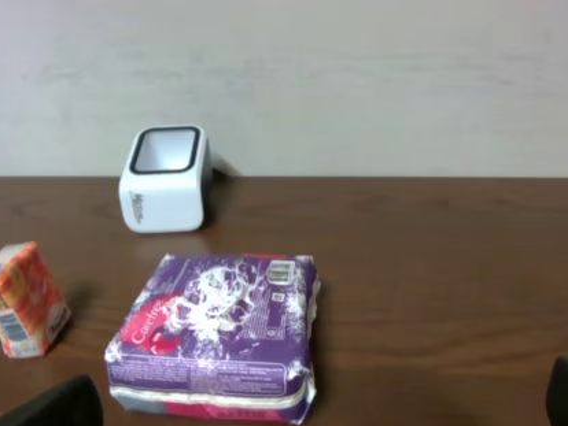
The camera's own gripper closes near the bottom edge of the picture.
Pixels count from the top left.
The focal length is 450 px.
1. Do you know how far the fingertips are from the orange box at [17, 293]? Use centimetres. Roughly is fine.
30
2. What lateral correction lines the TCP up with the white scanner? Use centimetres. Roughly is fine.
left: 16
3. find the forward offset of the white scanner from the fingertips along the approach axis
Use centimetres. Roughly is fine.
38
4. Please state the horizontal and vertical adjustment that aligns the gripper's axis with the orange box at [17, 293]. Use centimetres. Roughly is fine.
left: 21; down: 9
